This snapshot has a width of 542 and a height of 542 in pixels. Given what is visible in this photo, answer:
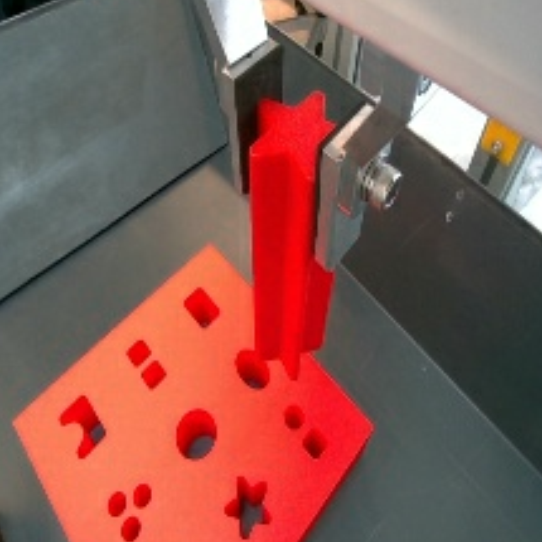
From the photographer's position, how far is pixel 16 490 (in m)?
0.363

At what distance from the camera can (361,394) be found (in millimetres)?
416

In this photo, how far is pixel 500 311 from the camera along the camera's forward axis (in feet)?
1.164

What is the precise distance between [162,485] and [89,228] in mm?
291

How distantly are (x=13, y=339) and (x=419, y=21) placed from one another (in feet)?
1.616

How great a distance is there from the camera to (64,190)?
49.2cm

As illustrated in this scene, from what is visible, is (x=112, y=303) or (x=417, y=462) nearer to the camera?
(x=417, y=462)

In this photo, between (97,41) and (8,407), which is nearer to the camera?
(8,407)

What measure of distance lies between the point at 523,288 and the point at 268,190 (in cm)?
29.6

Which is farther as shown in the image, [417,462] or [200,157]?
[200,157]

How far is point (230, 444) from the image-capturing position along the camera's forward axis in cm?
33.8

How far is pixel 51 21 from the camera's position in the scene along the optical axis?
0.479 meters

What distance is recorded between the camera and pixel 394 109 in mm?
107

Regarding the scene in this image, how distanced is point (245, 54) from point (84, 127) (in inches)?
17.66

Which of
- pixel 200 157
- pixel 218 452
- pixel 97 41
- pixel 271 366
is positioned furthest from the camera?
pixel 200 157

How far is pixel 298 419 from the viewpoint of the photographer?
0.364 meters

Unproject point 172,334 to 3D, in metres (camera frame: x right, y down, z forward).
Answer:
(-0.097, 0.047, 0.389)

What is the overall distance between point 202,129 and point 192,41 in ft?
0.309

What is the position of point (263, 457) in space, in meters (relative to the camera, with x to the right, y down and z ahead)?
(-0.006, 0.120, 0.334)

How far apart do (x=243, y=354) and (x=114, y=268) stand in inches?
8.10

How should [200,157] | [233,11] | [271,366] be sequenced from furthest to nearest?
[200,157] > [271,366] > [233,11]

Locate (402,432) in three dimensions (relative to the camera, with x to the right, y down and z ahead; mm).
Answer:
(134, 124, 397)

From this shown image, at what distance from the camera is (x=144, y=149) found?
540 mm
